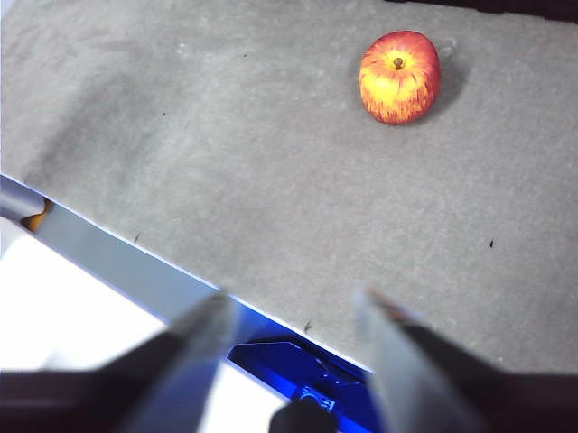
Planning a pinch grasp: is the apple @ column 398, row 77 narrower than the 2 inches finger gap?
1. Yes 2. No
2
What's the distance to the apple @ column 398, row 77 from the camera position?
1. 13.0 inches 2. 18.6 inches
1
